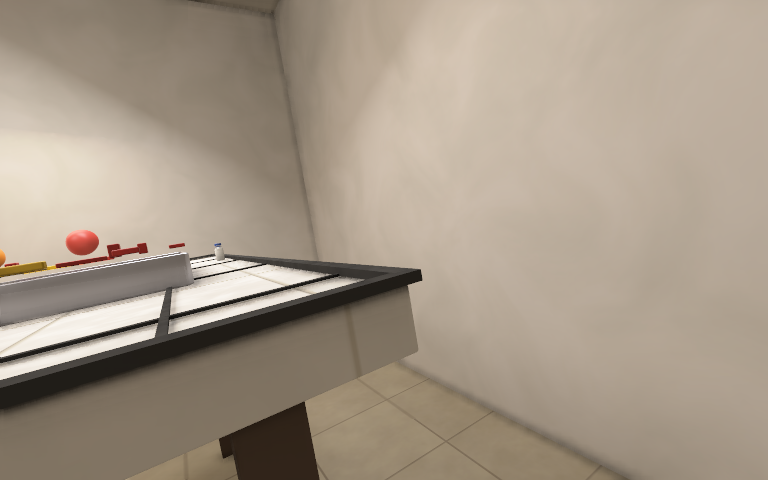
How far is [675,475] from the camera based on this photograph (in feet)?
2.784

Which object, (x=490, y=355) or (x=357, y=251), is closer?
(x=490, y=355)

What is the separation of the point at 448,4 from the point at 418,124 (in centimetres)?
41.7

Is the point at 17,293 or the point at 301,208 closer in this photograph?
the point at 17,293

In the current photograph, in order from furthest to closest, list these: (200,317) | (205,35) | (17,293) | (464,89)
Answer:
(205,35), (464,89), (17,293), (200,317)

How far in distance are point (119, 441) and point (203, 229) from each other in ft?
7.931

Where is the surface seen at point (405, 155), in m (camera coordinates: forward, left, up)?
(1.534, -0.096, 0.376)

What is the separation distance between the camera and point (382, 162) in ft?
5.579

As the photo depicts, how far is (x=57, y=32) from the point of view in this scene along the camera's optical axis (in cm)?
195.5

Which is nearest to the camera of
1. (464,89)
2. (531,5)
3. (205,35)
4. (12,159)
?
(531,5)

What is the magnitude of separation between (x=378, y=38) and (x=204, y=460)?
190.1cm

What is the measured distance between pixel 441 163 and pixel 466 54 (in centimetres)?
38.0

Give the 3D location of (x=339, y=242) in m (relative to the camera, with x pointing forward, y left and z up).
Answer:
(2.318, 0.299, -0.017)

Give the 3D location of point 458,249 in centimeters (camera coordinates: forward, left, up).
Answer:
(135.5, -29.3, -3.7)

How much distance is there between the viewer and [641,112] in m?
0.774

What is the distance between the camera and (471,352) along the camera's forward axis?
4.590ft

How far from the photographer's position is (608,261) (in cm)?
89.1

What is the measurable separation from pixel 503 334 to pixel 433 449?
0.466m

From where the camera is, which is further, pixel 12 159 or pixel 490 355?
pixel 12 159

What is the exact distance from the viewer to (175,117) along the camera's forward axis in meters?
2.243

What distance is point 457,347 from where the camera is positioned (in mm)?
1468

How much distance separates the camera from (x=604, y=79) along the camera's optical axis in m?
0.824

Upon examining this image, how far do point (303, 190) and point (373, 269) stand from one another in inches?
98.94
